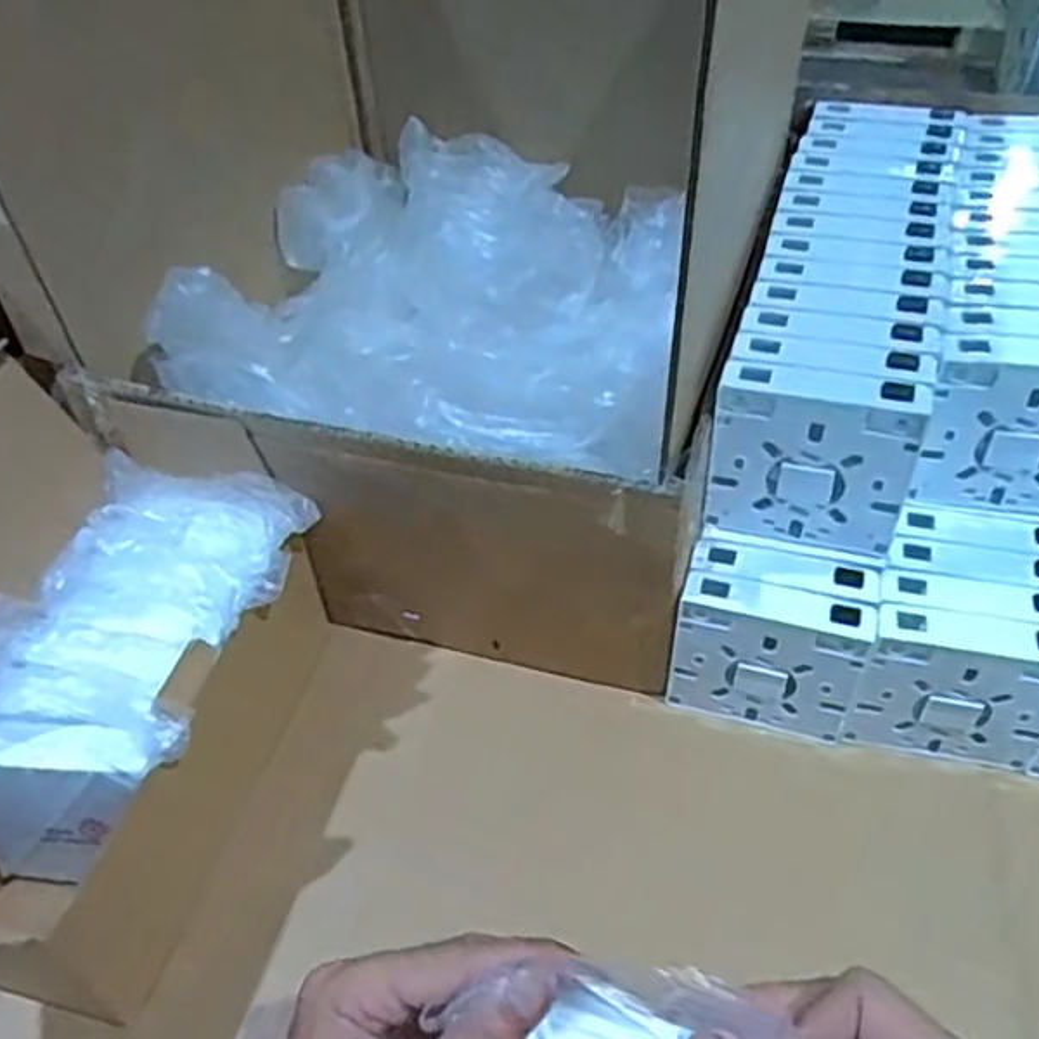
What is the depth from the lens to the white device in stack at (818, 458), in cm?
43.3
